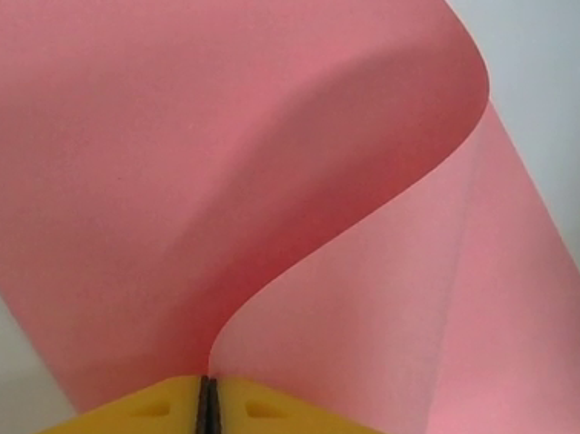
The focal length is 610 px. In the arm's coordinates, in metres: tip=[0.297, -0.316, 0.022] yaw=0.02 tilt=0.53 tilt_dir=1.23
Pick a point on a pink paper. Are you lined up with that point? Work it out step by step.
Pink paper: at (154, 43)
Spot straight below the gripper: (195, 381)
Error right in the image ~ -0.008 m
Error up in the image ~ 0.059 m
Image right, in the arm's axes = (cos(yaw), sin(yaw)) = (cos(0.02), sin(0.02)) = (1.000, 0.020)
Image up, in the arm's axes = (-sin(yaw), cos(yaw)) = (-0.020, 1.000)
Move = error right * image right + error up * image up = -0.008 * (1.000, 0.020) + 0.059 * (-0.020, 1.000) = (-0.009, 0.059) m
Goal = tip + move = (0.297, -0.316) + (-0.009, 0.059) = (0.288, -0.257) m
Length of the move = sqrt((-0.009)**2 + 0.059**2) = 0.060 m
Lined up (within 0.02 m)? 0.060 >= 0.02, so no
